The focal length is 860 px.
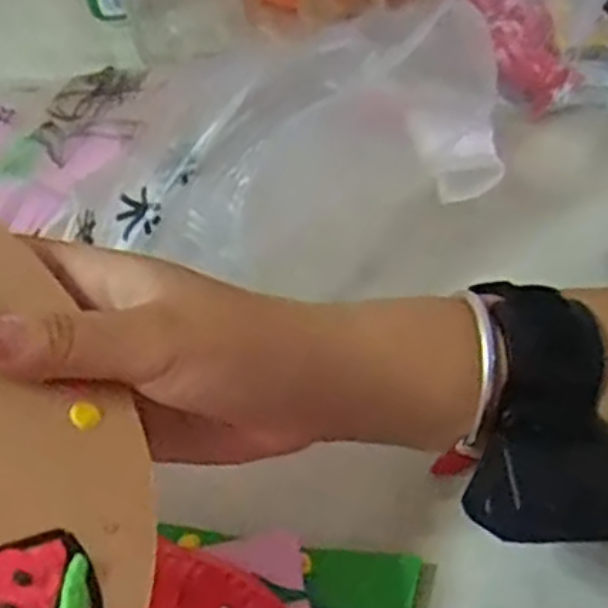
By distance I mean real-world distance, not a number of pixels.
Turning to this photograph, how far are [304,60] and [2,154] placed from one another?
235 millimetres

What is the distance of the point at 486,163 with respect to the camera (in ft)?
1.670

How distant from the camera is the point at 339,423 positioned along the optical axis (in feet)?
0.986

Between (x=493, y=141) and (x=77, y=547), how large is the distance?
39.3cm

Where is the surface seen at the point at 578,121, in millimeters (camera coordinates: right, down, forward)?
(172, -112, 555)

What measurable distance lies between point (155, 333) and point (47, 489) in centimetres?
5.5

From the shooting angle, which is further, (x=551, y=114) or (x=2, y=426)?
(x=551, y=114)

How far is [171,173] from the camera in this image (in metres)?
0.405

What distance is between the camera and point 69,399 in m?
0.253

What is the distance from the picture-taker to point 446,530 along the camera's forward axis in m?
0.344

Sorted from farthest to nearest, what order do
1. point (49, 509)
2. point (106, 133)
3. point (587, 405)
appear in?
point (106, 133) > point (587, 405) > point (49, 509)

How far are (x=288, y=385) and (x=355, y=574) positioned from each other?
0.099 m

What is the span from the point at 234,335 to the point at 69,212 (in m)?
0.202

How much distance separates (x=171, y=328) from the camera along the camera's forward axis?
259mm

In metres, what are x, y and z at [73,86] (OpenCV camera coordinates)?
(-0.153, -0.143, 0.595)

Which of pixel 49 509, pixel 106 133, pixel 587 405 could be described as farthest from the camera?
pixel 106 133

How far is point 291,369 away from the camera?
273 mm

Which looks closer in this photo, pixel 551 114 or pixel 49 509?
pixel 49 509

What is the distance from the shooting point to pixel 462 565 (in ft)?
1.079

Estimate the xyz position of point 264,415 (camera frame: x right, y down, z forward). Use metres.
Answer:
(-0.013, 0.037, 0.284)

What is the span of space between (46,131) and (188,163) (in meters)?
0.202

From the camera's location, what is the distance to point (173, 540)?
35.3 centimetres
